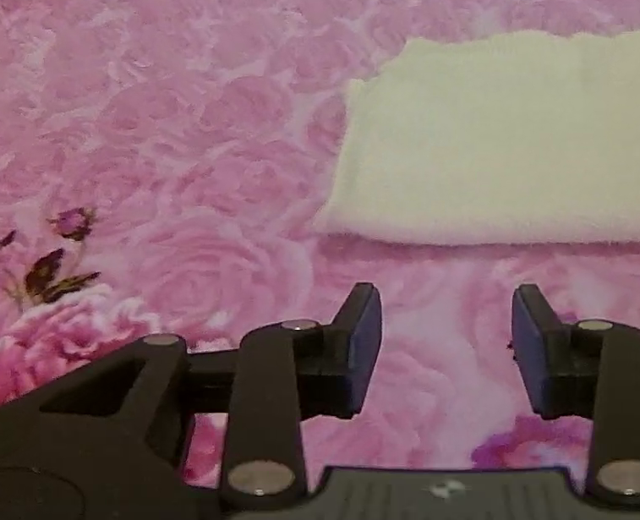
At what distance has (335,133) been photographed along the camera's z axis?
54.4 cm

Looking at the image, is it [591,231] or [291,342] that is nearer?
[291,342]

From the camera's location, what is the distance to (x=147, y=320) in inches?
16.38

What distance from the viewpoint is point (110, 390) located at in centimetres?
9.0

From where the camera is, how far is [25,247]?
49.1cm

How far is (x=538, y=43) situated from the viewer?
1.856ft

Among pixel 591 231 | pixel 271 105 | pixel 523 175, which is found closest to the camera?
pixel 591 231

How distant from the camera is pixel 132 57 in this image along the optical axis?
2.423 feet

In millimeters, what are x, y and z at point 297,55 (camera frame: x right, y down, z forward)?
(-29, -222, 669)

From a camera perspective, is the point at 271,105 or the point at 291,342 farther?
the point at 271,105

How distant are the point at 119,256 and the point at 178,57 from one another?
34.3 centimetres

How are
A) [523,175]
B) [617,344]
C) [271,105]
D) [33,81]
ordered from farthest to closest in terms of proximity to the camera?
[33,81], [271,105], [523,175], [617,344]

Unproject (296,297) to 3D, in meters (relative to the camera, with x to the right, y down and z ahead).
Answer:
(-0.016, 0.024, 0.412)

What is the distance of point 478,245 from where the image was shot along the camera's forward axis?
41.1cm

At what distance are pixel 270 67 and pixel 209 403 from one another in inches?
24.03

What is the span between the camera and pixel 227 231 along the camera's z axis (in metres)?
0.47

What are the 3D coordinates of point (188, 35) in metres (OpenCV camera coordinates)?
(-0.174, -0.274, 0.755)

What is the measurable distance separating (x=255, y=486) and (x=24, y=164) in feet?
2.01

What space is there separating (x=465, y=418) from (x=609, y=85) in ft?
1.16

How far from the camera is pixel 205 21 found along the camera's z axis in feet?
2.57

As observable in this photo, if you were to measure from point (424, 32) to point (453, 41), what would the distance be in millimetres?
42

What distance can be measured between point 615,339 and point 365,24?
673 mm
